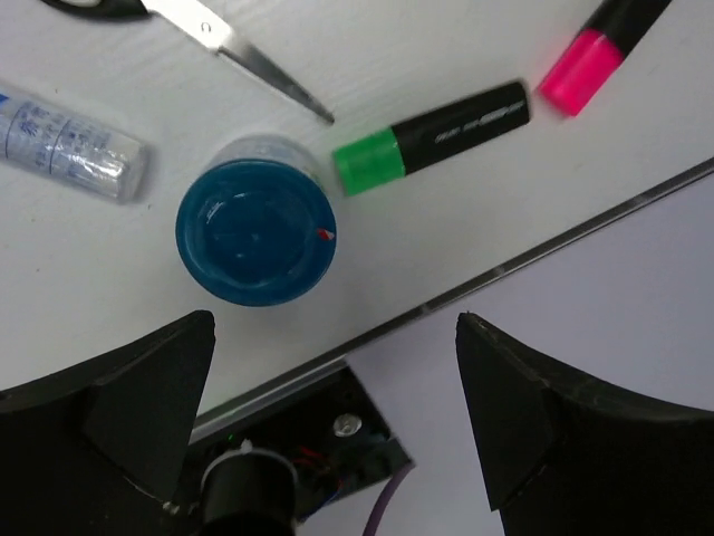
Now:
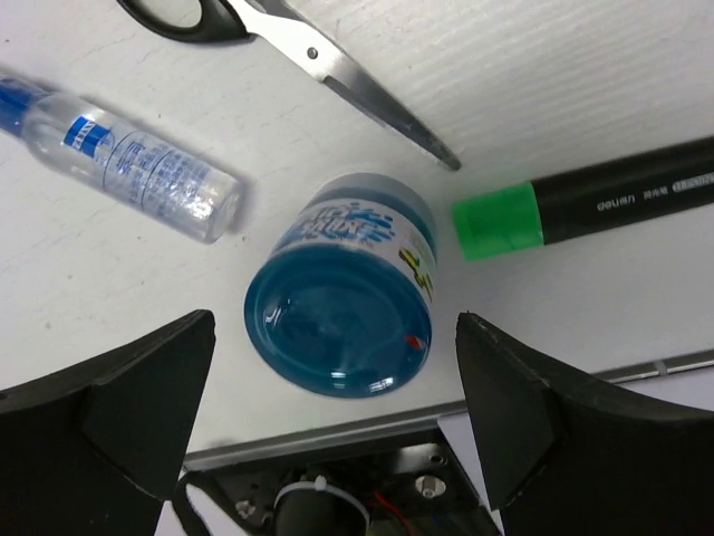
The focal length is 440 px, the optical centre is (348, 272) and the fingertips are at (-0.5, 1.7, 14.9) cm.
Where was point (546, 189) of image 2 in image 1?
[401, 129]
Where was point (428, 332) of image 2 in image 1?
[334, 226]
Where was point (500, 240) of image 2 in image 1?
[373, 175]
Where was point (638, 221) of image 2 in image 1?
[463, 150]
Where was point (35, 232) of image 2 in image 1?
out of view
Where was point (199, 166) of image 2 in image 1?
[104, 131]
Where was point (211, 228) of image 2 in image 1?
[123, 186]
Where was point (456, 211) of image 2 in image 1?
[337, 156]
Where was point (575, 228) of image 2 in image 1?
[424, 158]
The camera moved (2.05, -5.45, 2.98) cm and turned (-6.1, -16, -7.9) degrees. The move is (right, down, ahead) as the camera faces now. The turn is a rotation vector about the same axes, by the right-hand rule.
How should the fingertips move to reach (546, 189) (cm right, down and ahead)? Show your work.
Match in image 1: (401, 129)
Lens distortion: small
With the camera's turn undone = (401, 129) rotated by (6.1, 16, 7.9) degrees = (565, 79)
Disparity in y = 79 − 189 = -110 px
Pixels from centre = 79 − 272 = -193 px
Depth = (focal length × move down − pixels from centre × move ahead) ÷ disparity = (440 × (-5.45) − (-193) × 2.98) ÷ (-110) = (-2398 − (-575.14)) ÷ (-110) = -1822.86 ÷ (-110) = 16.6 cm
Right of the camera = (x − centre x) × depth ÷ focal length = (546 − 348) × 16.6 ÷ 440 = 7.5 cm
Down from the camera = (y − centre y) × depth ÷ focal length = (189 − 272) × 16.6 ÷ 440 = -3.1 cm
From the fingertips = (right, down, depth) − fingertips = (7.5, -3.1, 16.6) − (-0.5, 1.7, 14.9) = (8.0, -4.8, 1.7) cm
Between the fingers? no
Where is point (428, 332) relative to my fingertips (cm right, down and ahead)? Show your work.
Match in image 1: (334, 226)
Lens distortion: small
With the camera's turn undone = (334, 226) rotated by (6.1, 16, 7.9) degrees = (470, 183)
Disparity in y = 183 − 332 = -149 px
Pixels from centre = 183 − 272 = -89 px
Depth = (focal length × move down − pixels from centre × move ahead) ÷ disparity = (440 × (-5.45) − (-89) × 2.98) ÷ (-149) = (-2398 − (-265.22)) ÷ (-149) = -2132.78 ÷ (-149) = 14.3 cm
Right of the camera = (x − centre x) × depth ÷ focal length = (428 − 348) × 14.3 ÷ 440 = 2.6 cm
Down from the camera = (y − centre y) × depth ÷ focal length = (332 − 272) × 14.3 ÷ 440 = 1.9 cm
From the fingertips = (right, down, depth) − fingertips = (2.6, 1.9, 14.3) − (-0.5, 1.7, 14.9) = (3.1, 0.2, -0.6) cm
Between the fingers? maybe
